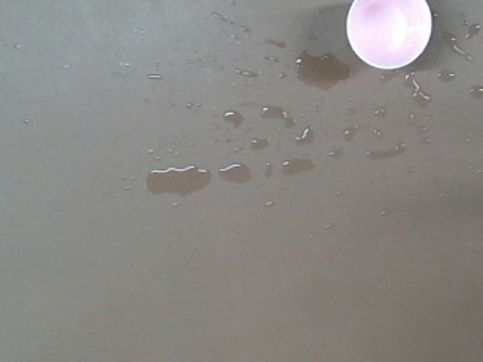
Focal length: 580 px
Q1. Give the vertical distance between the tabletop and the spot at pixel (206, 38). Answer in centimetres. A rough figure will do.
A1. 0

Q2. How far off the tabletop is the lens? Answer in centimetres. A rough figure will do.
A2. 62

